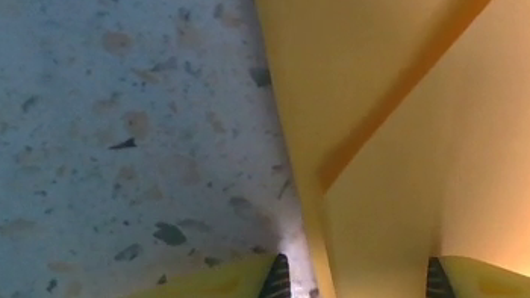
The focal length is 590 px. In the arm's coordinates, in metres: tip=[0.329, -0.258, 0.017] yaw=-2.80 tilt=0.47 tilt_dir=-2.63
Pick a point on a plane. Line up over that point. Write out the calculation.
Plane: at (501, 8)
Spot straight below the gripper: (357, 283)
Error right in the image ≈ 0.022 m
Error up in the image ≈ 0.043 m
Image right, in the arm's axes = (cos(yaw), sin(yaw)) = (cos(-2.80), sin(-2.80)) = (-0.942, -0.335)
Image up, in the arm's axes = (-sin(yaw), cos(yaw)) = (0.335, -0.942)
Move = error right · image right + error up · image up = 0.022 · (-0.942, -0.335) + 0.043 · (0.335, -0.942) = (-0.006, -0.048) m
Goal = tip + move = (0.329, -0.258) + (-0.006, -0.048) = (0.323, -0.306) m
Distance to move = √((-0.006)² + (-0.048)²) = 0.048 m
Lined up to begin with (within 0.02 m)? 0.048 ≥ 0.02, so no
